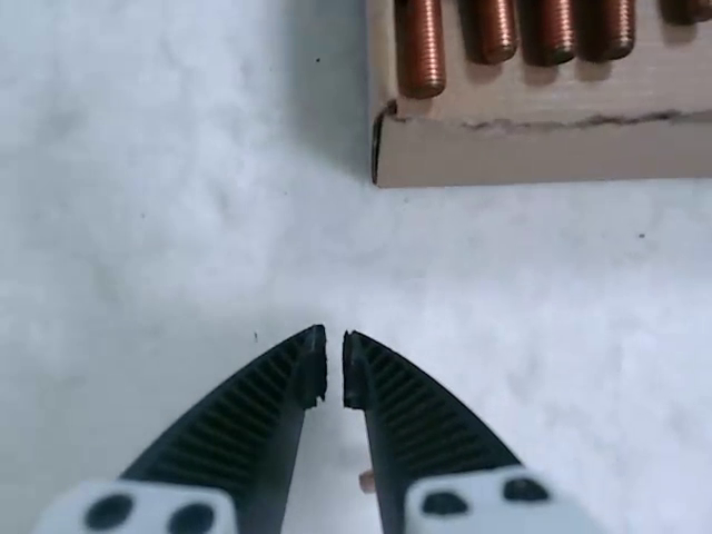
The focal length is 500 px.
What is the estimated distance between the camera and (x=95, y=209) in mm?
155

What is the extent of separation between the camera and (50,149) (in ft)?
0.51

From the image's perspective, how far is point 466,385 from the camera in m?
0.15

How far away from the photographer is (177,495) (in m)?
0.07

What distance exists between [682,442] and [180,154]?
0.579 feet

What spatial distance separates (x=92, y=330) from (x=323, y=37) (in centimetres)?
11.5

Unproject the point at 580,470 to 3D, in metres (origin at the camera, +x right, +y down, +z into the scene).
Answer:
(0.064, 0.060, 0.150)

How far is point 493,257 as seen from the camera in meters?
0.15

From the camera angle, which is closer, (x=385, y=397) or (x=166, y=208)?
(x=385, y=397)

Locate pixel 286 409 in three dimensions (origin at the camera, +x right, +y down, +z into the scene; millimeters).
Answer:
(-17, 30, 107)

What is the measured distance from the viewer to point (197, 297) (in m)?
0.15

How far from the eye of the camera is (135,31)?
161mm

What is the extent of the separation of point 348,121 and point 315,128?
0.01 meters

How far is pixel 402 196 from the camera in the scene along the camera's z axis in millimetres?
157

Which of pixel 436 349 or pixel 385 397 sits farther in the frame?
pixel 436 349

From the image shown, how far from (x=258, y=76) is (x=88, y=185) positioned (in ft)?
0.21

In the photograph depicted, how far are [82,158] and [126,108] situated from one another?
0.81 inches

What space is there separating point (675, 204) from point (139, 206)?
0.17 m

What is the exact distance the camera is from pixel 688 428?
0.496 feet

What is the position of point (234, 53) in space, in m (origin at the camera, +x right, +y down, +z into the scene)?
(-0.042, -0.068, 0.160)

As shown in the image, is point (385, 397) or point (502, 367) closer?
point (385, 397)
